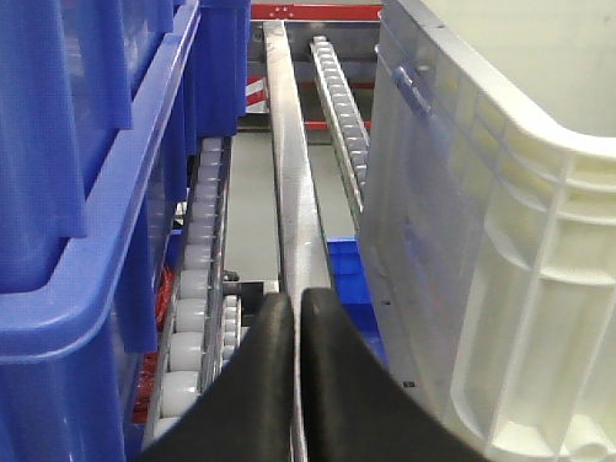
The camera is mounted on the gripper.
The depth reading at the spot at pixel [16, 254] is 20.1cm.
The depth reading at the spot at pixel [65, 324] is 19.7cm.
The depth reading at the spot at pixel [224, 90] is 67.8cm.
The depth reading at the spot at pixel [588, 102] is 48.2cm.
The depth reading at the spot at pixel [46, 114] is 20.1cm.
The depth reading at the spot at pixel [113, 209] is 25.1cm.
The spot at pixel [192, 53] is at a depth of 62.7cm.
